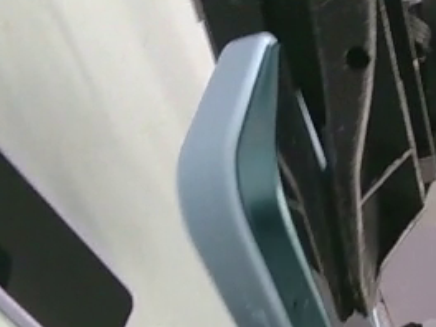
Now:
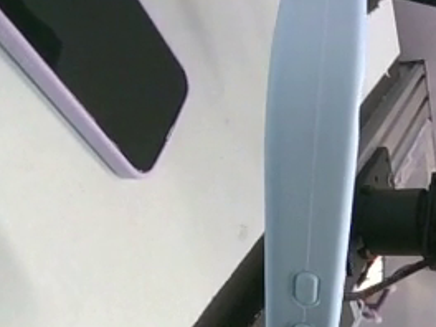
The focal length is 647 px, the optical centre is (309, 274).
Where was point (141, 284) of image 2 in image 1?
out of view
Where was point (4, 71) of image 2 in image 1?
out of view
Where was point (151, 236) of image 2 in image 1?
out of view
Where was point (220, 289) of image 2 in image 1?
out of view
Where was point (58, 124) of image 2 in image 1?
out of view
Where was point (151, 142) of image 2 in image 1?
out of view
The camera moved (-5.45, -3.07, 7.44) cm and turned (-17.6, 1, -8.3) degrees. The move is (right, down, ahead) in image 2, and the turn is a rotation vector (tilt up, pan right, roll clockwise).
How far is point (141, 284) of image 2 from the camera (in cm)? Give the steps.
In image 1: out of view, so can't triangulate
Depth ≈ 33.9 cm
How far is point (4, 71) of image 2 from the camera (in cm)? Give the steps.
In image 1: out of view, so can't triangulate
Depth ≈ 25.8 cm
